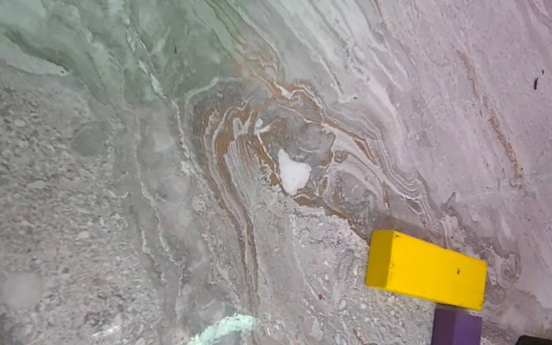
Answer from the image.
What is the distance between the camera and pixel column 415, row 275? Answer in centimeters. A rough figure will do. Around 22 cm
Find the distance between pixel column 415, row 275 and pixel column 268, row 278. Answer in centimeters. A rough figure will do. Around 9 cm
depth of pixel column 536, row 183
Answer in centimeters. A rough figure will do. Around 34 cm
